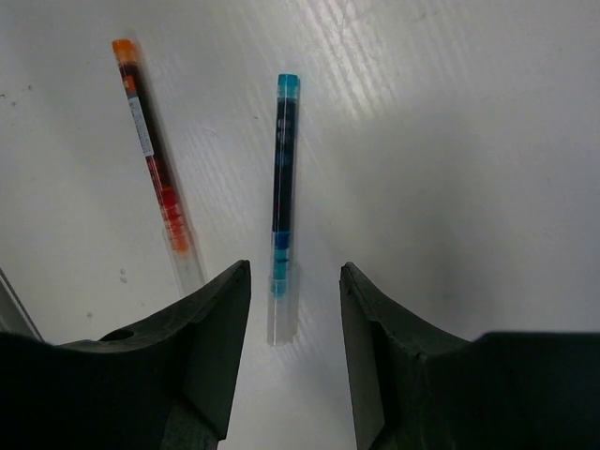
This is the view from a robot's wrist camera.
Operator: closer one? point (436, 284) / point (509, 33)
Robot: point (509, 33)
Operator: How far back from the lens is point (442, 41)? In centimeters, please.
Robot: 15.9 cm
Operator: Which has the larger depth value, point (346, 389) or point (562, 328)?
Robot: point (346, 389)
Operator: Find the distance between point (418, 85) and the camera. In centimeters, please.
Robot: 16.5 cm
